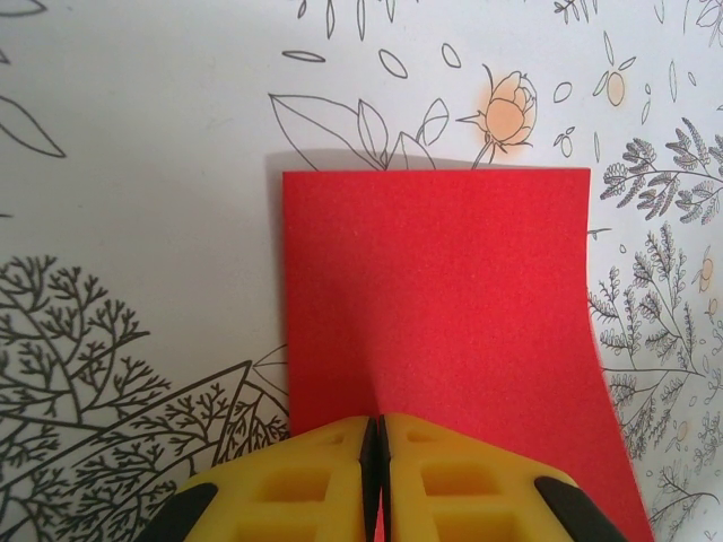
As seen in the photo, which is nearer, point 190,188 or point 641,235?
point 190,188

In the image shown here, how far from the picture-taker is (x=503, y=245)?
0.349 ft

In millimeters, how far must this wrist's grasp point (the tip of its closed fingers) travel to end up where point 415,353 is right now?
19

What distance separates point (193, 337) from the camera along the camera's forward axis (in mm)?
72

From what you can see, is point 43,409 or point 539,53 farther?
point 539,53

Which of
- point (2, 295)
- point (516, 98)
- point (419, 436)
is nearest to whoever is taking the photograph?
point (2, 295)

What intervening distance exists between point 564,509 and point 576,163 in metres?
0.10

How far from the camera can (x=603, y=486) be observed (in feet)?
0.47

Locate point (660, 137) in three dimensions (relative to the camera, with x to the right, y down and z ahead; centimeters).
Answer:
(9.8, -4.5, 14.4)

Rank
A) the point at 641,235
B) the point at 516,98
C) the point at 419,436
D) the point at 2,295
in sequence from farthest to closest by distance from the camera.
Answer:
the point at 641,235
the point at 516,98
the point at 419,436
the point at 2,295

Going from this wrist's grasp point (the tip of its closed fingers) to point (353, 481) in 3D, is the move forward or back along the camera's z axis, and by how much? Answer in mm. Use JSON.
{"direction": "back", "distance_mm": 31}

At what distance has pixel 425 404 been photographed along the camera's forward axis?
0.323 ft

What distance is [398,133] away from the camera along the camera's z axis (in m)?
0.09

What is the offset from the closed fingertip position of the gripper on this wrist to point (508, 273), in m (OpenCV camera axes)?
(0.034, -0.034, 0.015)

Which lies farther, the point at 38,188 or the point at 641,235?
the point at 641,235

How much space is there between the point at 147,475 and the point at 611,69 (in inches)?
5.88

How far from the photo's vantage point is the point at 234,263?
0.07m

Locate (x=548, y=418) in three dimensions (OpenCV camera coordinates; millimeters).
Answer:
(51, 41, 123)

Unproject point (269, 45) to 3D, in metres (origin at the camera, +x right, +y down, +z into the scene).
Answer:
(-0.016, -0.037, 0.072)

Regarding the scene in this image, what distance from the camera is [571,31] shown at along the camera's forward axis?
0.369 feet

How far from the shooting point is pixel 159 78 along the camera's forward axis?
0.210ft

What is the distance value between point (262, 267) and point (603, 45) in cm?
11.3

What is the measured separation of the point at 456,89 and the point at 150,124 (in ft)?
0.20

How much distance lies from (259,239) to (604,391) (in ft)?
0.40

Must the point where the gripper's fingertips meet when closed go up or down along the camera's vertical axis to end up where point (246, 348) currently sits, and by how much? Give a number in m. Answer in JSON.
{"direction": "up", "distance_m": 0.021}

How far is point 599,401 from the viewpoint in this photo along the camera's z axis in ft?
0.45

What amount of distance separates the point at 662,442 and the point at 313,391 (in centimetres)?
16.6
